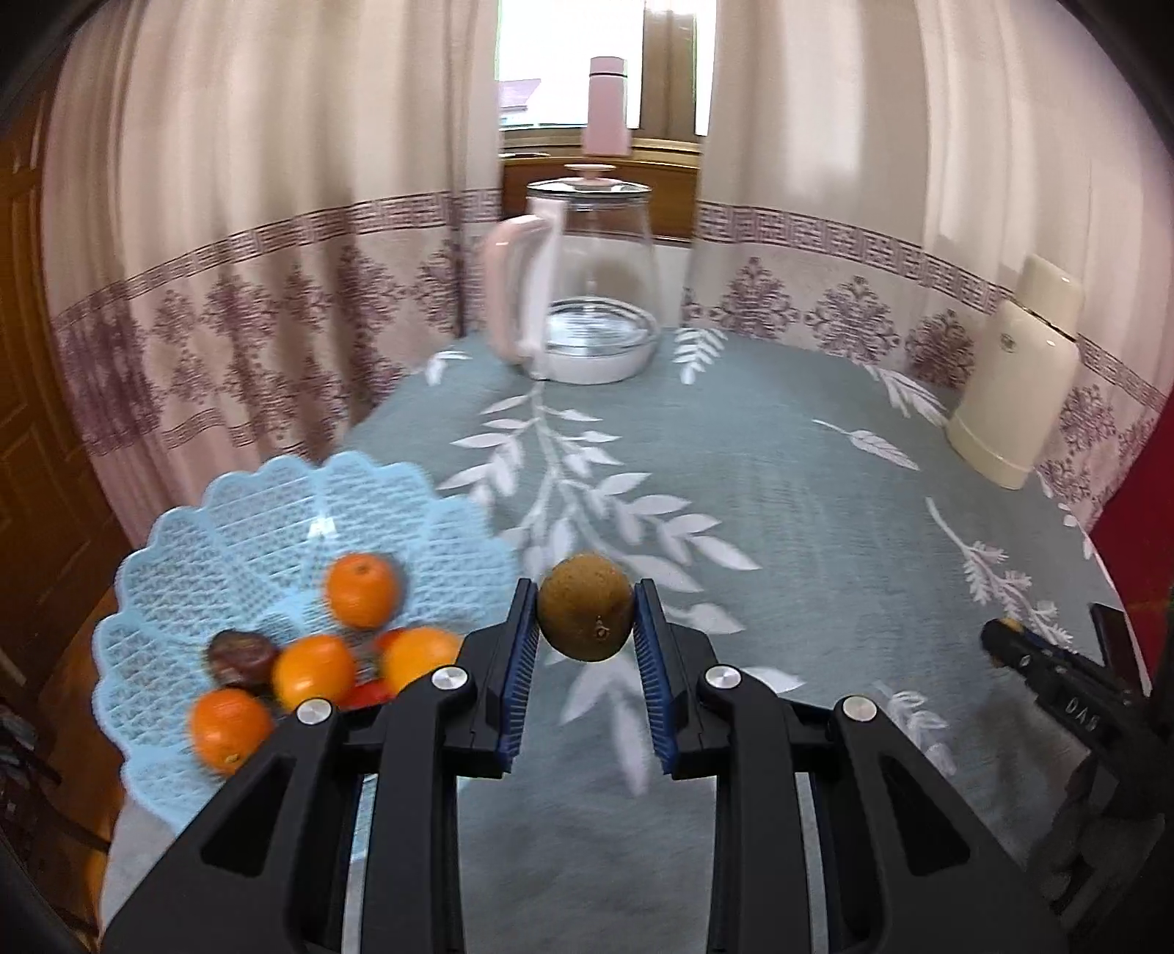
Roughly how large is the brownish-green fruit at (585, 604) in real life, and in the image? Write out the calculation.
True size: about 2.9 cm
Edge pixels: (585, 552), (585, 661)
Apparent size = 661 - 552 = 109 px
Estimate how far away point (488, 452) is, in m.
0.327
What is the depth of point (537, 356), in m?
0.405
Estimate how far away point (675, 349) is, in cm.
48.7
